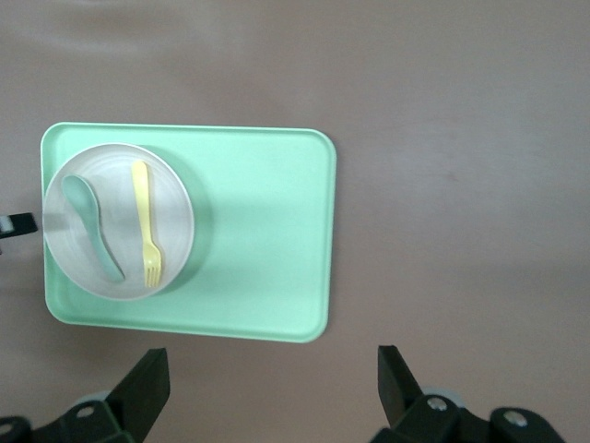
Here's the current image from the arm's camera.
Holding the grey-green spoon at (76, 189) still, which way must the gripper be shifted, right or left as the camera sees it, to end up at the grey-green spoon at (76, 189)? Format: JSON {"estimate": "left"}
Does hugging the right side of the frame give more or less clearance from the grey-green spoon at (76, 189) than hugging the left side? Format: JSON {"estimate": "more"}
